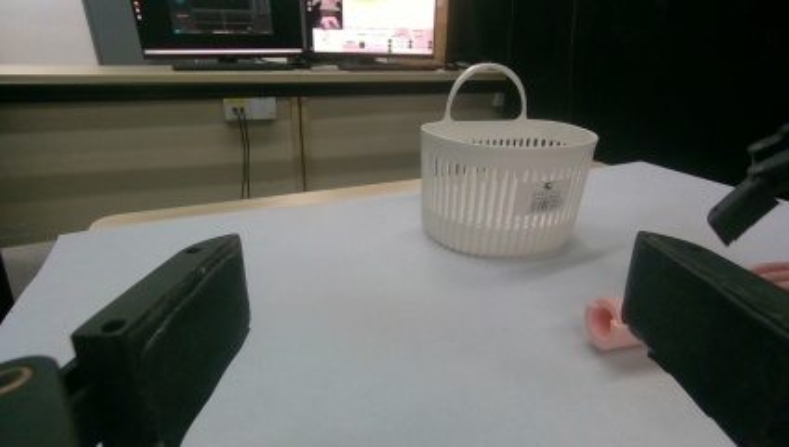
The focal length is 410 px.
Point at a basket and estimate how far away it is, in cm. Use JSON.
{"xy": [505, 168], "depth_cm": 31.3}
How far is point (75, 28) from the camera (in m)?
3.355
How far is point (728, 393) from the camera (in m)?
0.067
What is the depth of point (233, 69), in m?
1.452
